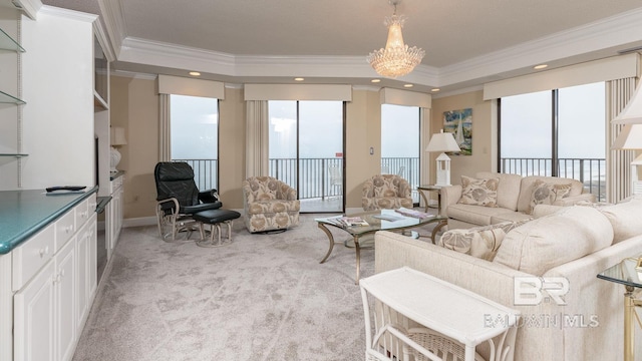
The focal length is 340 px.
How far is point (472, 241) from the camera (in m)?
1.610
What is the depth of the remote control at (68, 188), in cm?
242.4
